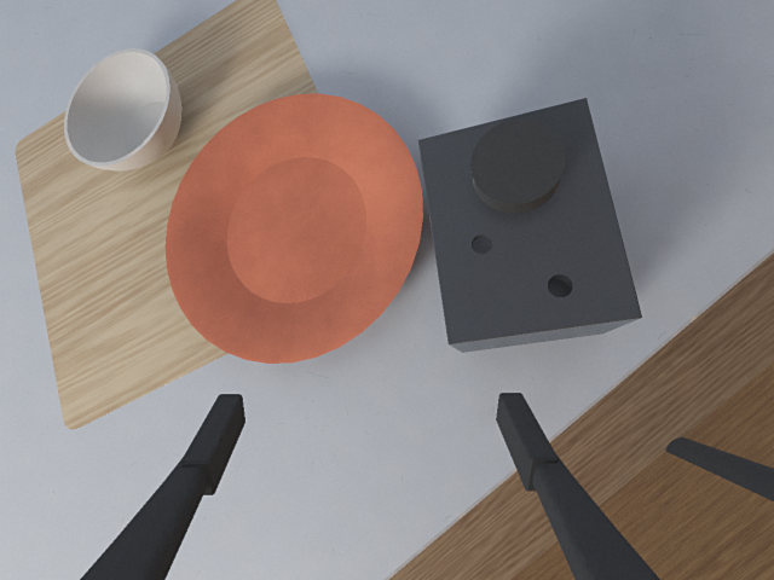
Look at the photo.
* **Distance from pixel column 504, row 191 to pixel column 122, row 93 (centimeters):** 33
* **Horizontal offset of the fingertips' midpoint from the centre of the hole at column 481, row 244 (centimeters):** 7
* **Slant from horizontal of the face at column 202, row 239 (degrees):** 20
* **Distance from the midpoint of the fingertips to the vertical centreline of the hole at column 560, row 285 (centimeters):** 7
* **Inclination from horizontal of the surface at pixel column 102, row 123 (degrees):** 53
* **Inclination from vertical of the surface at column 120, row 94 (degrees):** 38
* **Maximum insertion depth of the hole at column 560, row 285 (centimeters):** 1
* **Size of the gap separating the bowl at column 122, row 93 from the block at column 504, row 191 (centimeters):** 20
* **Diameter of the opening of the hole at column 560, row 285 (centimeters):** 1
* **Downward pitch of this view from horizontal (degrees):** 71
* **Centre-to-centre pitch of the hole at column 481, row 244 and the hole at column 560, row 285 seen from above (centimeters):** 4
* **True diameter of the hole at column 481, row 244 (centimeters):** 1
